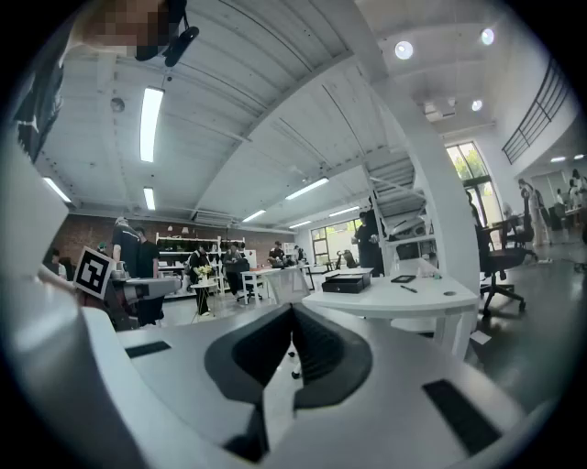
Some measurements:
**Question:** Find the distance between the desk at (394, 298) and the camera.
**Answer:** Roughly 0.52 meters.

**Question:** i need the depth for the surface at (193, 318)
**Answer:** Roughly 2.00 meters.

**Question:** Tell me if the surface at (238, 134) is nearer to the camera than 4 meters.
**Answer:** Yes.

